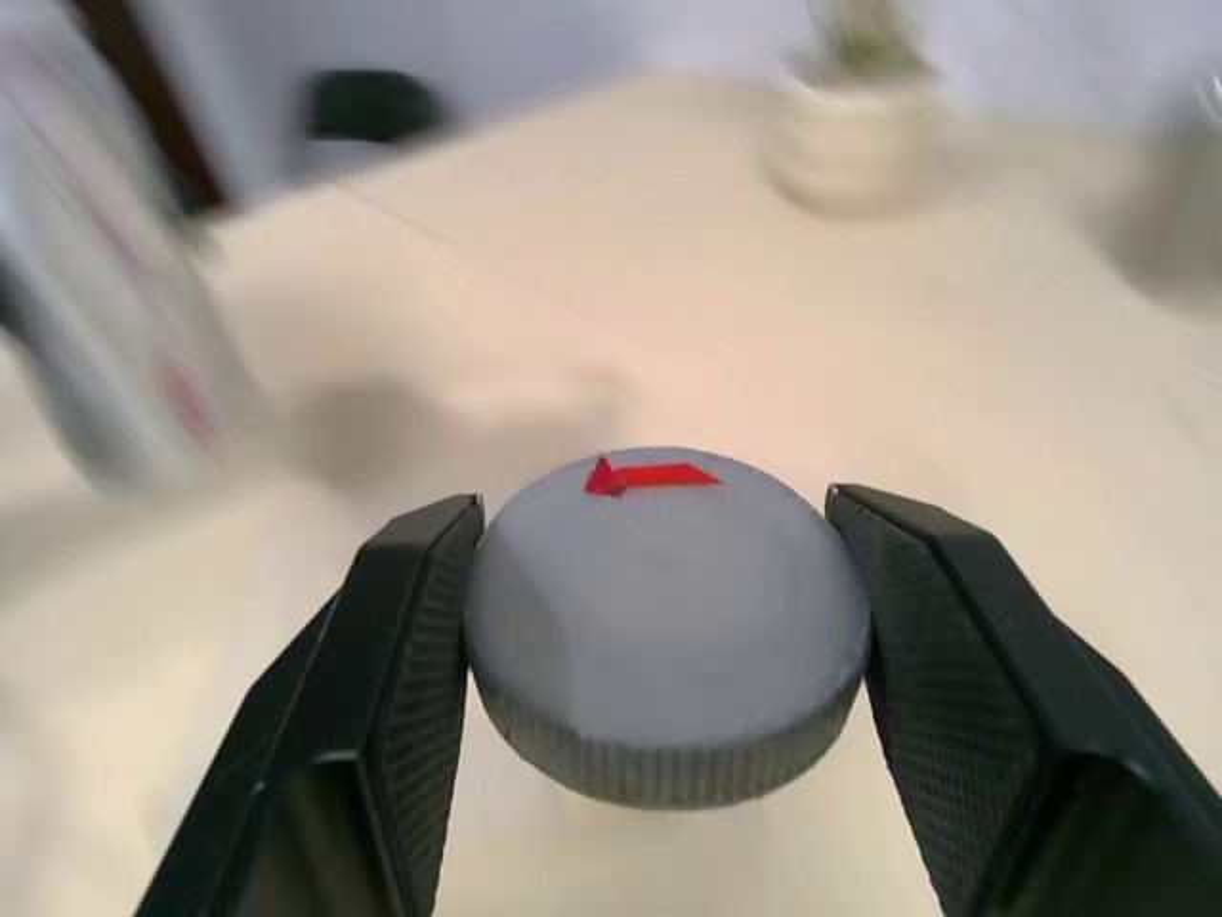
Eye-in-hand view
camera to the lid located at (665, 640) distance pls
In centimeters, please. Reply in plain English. The lid located at (665, 640) is at a depth of 7.8 cm.
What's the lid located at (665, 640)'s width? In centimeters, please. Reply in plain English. A gripper closing on the lid located at (665, 640) needs an opening of about 4.4 cm.
